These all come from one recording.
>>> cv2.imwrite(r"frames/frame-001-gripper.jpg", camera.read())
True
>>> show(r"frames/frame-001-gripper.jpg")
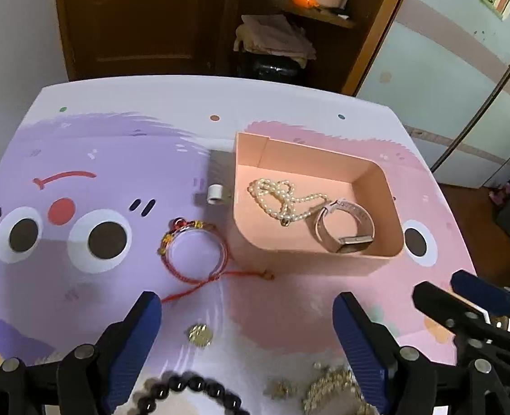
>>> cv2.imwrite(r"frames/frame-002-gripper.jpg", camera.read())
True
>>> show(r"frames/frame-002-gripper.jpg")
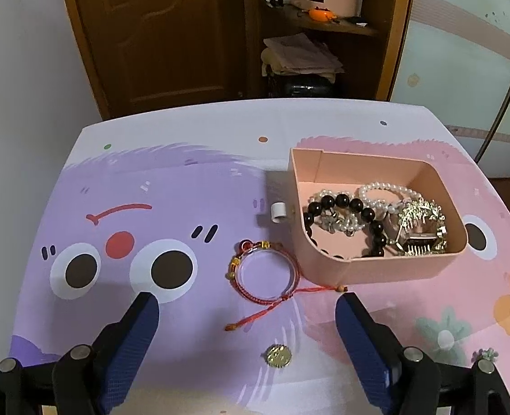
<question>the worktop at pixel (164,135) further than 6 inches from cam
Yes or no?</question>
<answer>yes</answer>
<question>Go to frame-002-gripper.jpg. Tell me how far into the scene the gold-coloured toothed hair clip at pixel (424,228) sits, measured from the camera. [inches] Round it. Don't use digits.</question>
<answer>ten inches</answer>
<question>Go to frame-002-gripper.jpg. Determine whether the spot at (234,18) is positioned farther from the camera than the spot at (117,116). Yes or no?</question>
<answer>no</answer>
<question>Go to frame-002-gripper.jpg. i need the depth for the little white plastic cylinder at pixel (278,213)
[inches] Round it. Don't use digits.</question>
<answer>ten inches</answer>
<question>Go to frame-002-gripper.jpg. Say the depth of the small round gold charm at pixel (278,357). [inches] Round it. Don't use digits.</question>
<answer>eight inches</answer>
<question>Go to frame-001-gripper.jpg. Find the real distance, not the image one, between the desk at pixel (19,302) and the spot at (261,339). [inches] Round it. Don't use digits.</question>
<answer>nine inches</answer>
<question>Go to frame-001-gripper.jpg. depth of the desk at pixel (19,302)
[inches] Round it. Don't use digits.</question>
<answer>seven inches</answer>
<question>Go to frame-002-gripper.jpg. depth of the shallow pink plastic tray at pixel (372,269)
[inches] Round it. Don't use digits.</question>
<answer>eight inches</answer>
